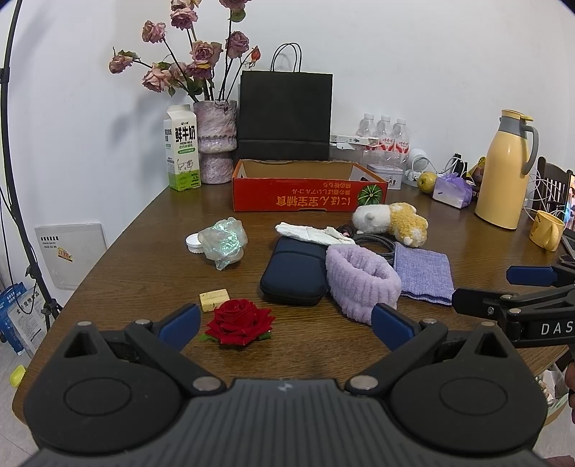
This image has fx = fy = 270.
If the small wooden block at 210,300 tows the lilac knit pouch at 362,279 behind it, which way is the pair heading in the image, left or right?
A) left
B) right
A) left
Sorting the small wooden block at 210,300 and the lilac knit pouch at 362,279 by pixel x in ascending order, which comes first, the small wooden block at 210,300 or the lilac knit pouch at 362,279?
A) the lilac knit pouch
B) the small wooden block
B) the small wooden block
